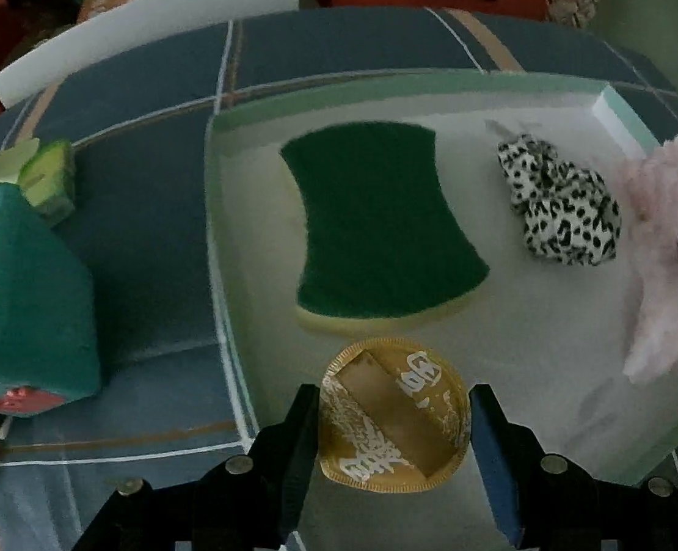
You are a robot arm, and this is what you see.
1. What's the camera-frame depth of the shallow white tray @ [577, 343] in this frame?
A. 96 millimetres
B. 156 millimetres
B
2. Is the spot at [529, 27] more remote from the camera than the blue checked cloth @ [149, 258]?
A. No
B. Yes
B
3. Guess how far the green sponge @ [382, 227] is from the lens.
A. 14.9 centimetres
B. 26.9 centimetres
A
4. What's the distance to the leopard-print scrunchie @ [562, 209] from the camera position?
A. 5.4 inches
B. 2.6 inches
A
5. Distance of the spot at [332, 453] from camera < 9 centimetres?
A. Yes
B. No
B
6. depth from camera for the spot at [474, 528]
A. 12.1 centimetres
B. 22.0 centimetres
A
